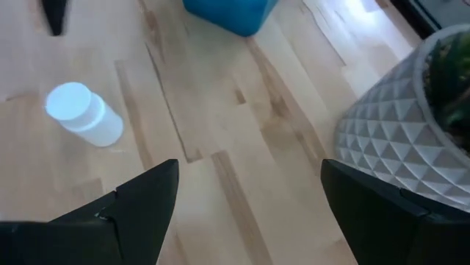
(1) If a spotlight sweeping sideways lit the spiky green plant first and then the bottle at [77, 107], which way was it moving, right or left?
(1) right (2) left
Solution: 2
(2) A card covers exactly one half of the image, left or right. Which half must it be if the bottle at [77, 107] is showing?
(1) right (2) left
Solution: 1
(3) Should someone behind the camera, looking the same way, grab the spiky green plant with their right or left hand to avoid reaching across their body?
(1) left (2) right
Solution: 2
